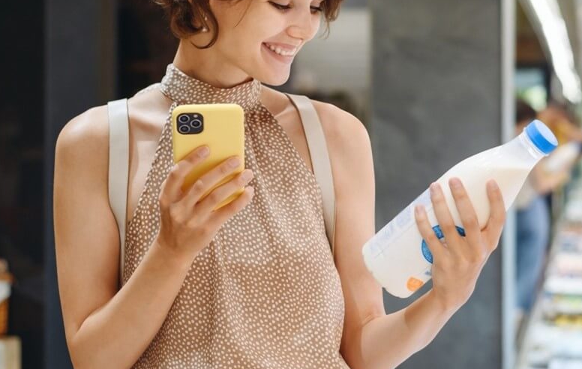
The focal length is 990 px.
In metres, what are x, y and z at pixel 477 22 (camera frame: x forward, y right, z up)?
(4.08, 0.78, 0.68)

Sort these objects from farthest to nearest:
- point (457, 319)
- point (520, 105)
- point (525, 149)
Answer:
point (520, 105) → point (457, 319) → point (525, 149)

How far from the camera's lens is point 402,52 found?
4.14 meters

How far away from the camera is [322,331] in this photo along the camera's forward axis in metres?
1.30

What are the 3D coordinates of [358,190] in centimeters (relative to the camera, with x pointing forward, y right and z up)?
(142, 10, -1)

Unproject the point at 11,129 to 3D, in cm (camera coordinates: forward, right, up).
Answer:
(351, -97, 19)

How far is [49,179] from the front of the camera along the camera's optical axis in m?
3.39

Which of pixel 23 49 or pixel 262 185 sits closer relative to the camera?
pixel 262 185

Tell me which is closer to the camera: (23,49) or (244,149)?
(244,149)

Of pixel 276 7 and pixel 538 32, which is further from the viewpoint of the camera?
pixel 538 32

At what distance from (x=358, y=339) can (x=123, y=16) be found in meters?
4.02

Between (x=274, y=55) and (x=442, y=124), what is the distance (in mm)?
2834

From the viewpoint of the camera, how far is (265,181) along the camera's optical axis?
1.36 m

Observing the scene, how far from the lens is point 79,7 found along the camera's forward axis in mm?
3619

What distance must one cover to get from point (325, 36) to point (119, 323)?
2.05 feet

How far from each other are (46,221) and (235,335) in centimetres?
228

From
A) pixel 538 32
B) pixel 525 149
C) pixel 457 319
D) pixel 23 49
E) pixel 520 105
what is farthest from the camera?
pixel 538 32

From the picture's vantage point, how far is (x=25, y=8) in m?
3.46

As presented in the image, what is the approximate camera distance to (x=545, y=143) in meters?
1.21

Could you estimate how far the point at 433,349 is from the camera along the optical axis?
4.15m

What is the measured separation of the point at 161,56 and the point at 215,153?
3.95 meters

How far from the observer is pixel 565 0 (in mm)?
6566

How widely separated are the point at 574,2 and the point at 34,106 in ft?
14.3
